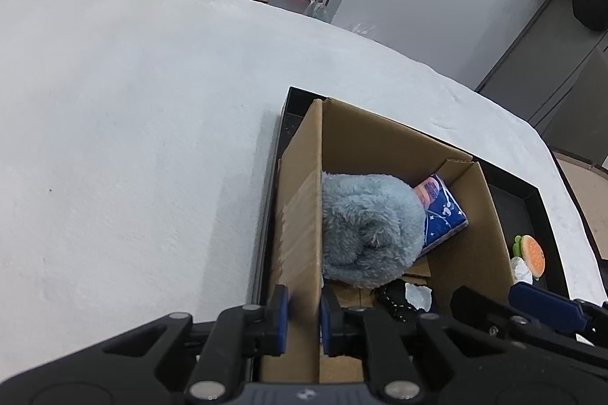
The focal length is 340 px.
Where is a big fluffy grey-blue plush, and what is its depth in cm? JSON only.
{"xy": [372, 215], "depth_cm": 19.9}
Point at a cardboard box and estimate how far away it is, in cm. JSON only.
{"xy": [337, 137], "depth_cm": 23.7}
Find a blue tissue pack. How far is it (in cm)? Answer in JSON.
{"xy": [447, 219], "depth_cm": 24.6}
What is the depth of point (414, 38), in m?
1.408
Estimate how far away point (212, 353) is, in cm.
7.4
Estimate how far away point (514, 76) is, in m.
1.338
